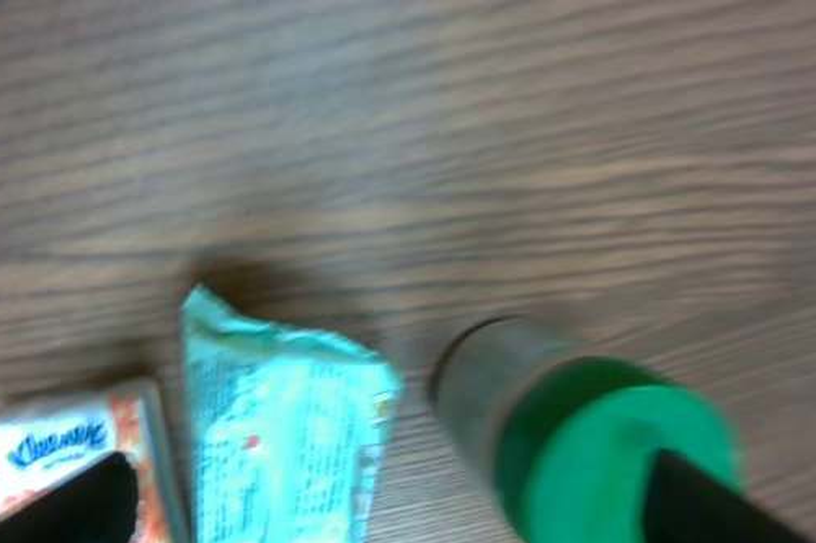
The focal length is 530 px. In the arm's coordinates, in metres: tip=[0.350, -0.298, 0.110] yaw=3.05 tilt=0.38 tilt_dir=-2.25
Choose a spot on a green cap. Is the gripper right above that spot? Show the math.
Green cap: at (589, 426)
Going straight down, the gripper lands at: (318, 361)
Error right in the image ≈ 0.065 m
Error up in the image ≈ -0.006 m
Image right, in the arm's axes = (cos(yaw), sin(yaw)) = (cos(3.05), sin(3.05)) = (-0.996, 0.091)
Image up, in the arm's axes = (-sin(yaw), cos(yaw)) = (-0.091, -0.996)
Move = error right × image right + error up × image up = 0.065 × (-0.996, 0.091) + (-0.006) × (-0.091, -0.996) = (-0.064, 0.012) m
Target = tip + move = (0.350, -0.298) + (-0.064, 0.012) = (0.286, -0.286) m
Distance to move = √((-0.064)² + 0.012²) = 0.065 m
Lined up (within 0.02 m)? 0.065 ≥ 0.02, so no
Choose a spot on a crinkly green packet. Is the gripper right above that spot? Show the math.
Crinkly green packet: at (292, 390)
Going straight down, the gripper lands at: (318, 361)
Error right in the image ≈ -0.008 m
Error up in the image ≈ -0.011 m
Image right, in the arm's axes = (cos(yaw), sin(yaw)) = (cos(3.05), sin(3.05)) = (-0.996, 0.091)
Image up, in the arm's axes = (-sin(yaw), cos(yaw)) = (-0.091, -0.996)
Move = error right × image right + error up × image up = -0.008 × (-0.996, 0.091) + (-0.011) × (-0.091, -0.996) = (0.009, 0.010) m
Target = tip + move = (0.350, -0.298) + (0.009, 0.010) = (0.359, -0.288) m
Distance to move = √(0.009² + 0.010²) = 0.013 m
Lined up (within 0.02 m)? 0.013 < 0.02, so yes
